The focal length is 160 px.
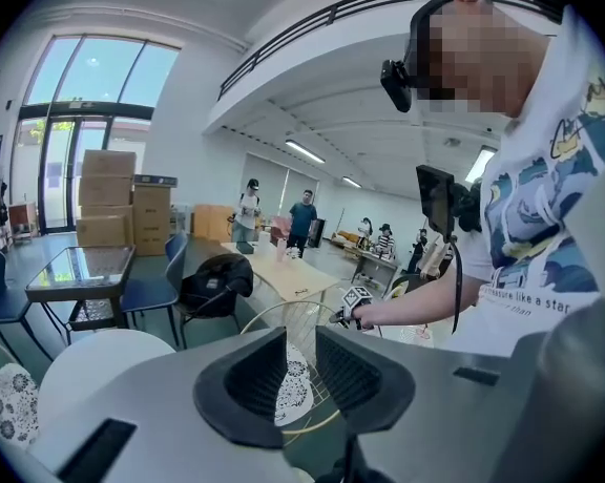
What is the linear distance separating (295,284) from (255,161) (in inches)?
168.60

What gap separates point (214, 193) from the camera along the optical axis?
12.500ft

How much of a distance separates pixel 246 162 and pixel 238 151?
1.203 ft

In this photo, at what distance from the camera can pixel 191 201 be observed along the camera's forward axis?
11.183 feet

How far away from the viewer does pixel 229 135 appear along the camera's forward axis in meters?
3.63

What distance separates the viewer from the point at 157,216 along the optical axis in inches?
80.66

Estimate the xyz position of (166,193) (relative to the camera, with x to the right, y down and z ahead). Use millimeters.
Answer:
(-2201, -819, 2077)

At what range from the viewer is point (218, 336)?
3.868ft

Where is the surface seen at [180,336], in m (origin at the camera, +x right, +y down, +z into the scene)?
(-1.069, 0.811, 1.030)

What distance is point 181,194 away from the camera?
10.494ft

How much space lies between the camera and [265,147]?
14.582ft

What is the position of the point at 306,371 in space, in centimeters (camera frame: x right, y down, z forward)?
(1.8, 56.9, 56.9)

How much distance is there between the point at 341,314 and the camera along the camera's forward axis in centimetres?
54.5

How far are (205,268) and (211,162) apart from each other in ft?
11.98

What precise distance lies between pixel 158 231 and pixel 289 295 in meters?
2.53

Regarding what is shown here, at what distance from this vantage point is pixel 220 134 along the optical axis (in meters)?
3.46

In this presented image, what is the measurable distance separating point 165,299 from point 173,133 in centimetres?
399.7

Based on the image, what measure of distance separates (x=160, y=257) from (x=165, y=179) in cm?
130.3
